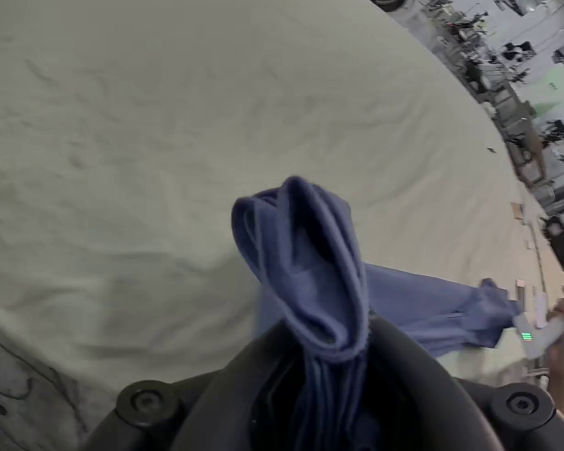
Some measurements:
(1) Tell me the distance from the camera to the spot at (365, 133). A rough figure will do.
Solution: 375 mm
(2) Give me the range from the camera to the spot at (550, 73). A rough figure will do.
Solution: 2636 mm
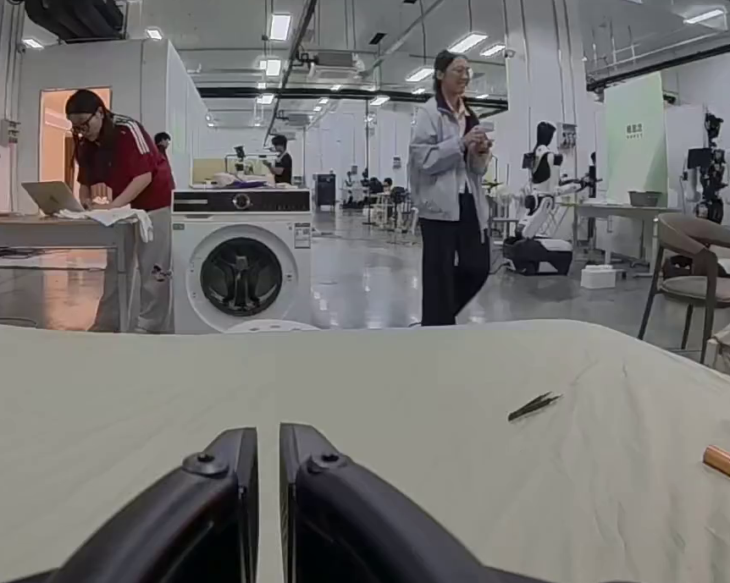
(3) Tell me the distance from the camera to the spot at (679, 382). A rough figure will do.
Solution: 660 mm
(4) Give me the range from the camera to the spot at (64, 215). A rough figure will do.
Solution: 1698 mm
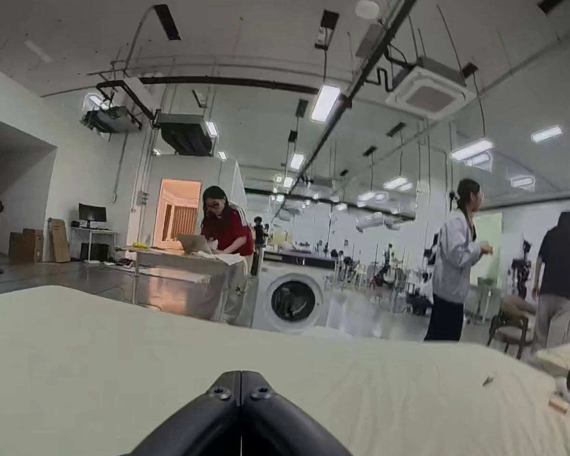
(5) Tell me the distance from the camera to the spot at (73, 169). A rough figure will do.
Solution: 4457 mm
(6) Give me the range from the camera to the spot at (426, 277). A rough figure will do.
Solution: 4792 mm
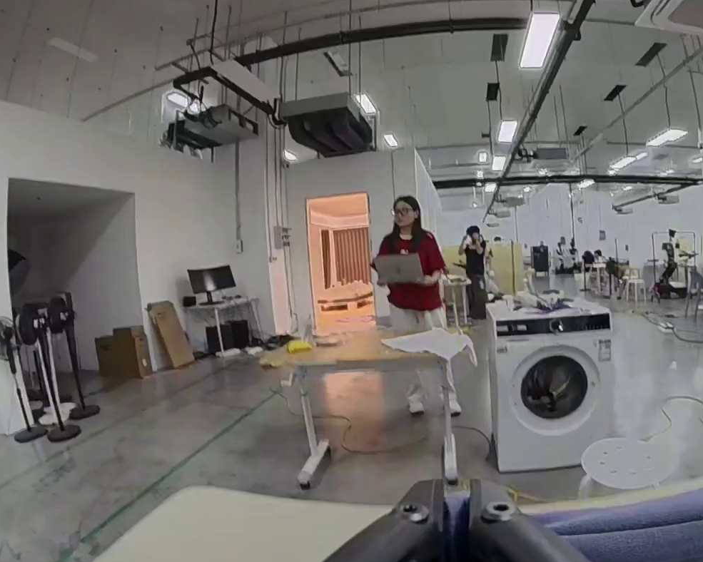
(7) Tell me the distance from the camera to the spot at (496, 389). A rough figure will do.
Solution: 1844 mm
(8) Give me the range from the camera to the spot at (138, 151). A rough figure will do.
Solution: 5004 mm
